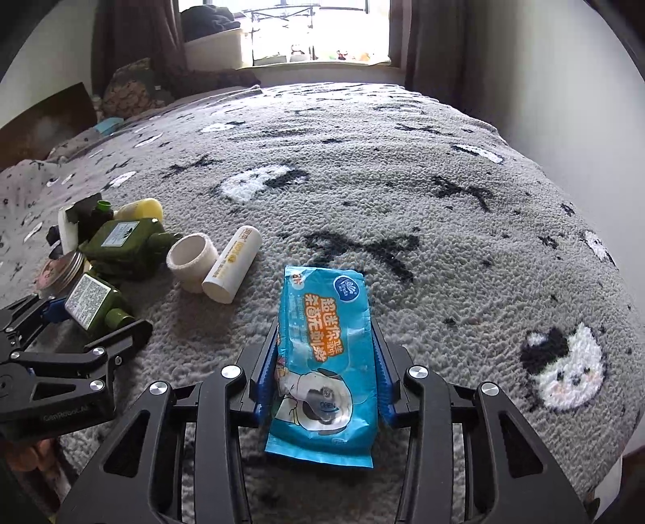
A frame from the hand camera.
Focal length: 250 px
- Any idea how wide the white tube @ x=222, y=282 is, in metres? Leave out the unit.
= 0.019
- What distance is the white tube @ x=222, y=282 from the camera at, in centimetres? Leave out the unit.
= 12.8
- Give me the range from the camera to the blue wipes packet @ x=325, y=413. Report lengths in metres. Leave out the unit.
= 0.080
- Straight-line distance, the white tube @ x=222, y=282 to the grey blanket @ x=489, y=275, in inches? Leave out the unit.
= 6.9
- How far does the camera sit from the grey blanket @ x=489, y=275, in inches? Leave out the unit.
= 5.9
